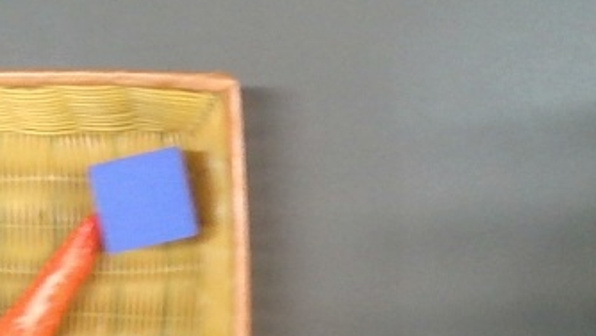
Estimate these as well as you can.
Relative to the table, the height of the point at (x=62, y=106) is 4 centimeters.
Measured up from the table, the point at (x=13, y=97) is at 5 centimeters.
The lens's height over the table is 52 centimeters.
